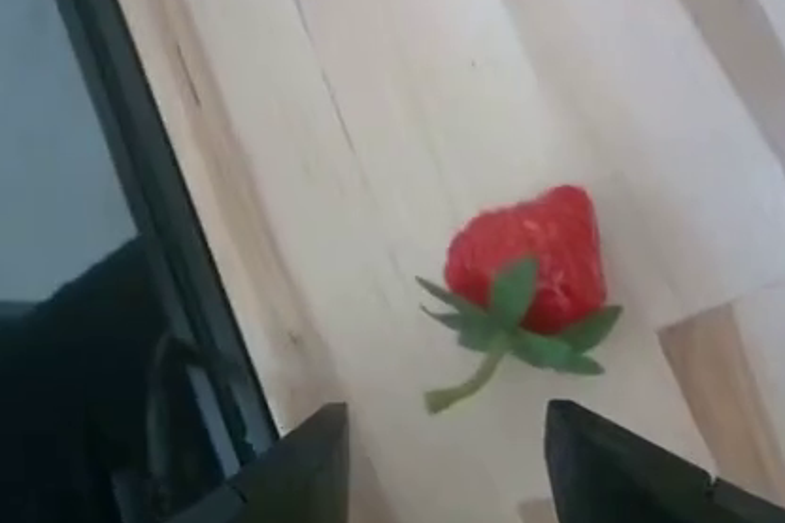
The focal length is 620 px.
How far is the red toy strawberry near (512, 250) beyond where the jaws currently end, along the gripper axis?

0.9 in

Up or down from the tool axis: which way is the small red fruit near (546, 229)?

up

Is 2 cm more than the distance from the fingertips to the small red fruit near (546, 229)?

no

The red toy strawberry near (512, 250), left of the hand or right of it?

right

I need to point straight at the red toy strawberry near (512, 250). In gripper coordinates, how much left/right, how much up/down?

right 0.5 in and up 1.0 in

